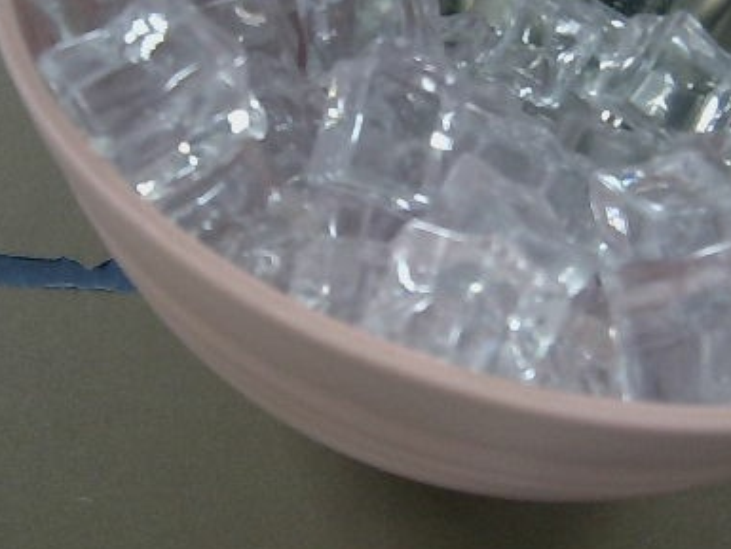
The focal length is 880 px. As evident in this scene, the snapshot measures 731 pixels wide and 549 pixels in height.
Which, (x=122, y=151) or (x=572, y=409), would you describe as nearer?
(x=572, y=409)

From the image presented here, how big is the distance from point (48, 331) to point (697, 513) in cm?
17.3

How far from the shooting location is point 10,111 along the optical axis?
0.887 ft

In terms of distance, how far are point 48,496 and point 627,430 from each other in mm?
155

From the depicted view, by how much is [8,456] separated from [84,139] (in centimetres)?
12.0

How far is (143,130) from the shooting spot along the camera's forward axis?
173 mm

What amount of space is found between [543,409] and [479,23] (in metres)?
0.124

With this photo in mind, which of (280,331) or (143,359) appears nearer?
(280,331)

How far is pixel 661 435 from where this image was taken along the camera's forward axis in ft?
0.390

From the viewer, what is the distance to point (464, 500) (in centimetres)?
22.0

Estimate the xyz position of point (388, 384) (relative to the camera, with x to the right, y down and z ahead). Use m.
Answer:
(0.003, 0.015, 0.121)

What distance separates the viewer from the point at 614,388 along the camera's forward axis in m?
0.157

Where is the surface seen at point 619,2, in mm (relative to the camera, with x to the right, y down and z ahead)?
(62, -66, 210)

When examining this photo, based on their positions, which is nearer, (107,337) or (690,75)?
(690,75)

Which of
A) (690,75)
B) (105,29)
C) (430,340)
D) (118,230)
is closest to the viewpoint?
(118,230)

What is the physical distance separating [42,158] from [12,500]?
9.9 centimetres

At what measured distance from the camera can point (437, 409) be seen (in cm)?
12.1

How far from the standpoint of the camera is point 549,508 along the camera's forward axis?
22.0 cm

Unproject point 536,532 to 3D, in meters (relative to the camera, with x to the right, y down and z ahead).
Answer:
(0.041, 0.062, 0.217)

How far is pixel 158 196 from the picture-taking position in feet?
0.558

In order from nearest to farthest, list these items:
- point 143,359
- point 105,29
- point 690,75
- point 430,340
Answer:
1. point 430,340
2. point 105,29
3. point 690,75
4. point 143,359

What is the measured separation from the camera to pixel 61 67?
0.169 metres

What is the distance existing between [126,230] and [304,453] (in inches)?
4.25
